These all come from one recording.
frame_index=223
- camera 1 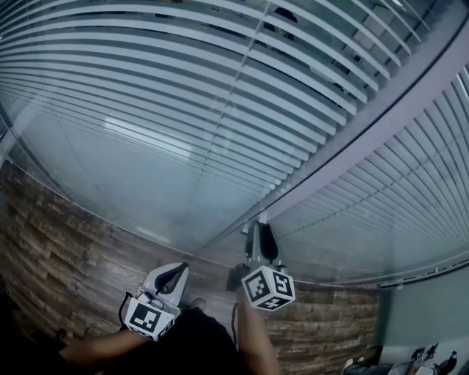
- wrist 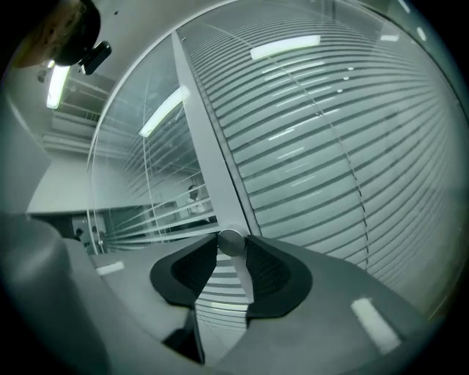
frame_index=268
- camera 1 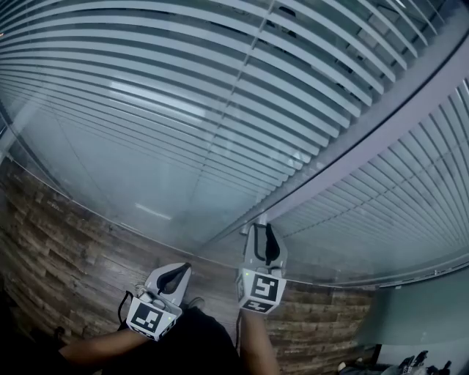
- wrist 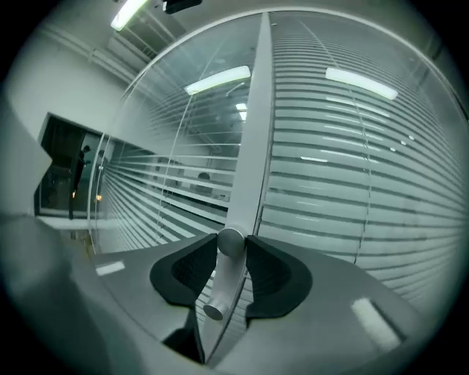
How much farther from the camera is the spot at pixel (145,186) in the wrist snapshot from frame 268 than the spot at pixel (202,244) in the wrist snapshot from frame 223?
16.5 centimetres
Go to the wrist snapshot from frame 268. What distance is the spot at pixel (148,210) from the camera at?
About 22.5 centimetres
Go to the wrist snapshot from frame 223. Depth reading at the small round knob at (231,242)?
About 10.4 centimetres
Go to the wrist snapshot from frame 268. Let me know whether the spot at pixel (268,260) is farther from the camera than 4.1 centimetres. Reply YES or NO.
YES
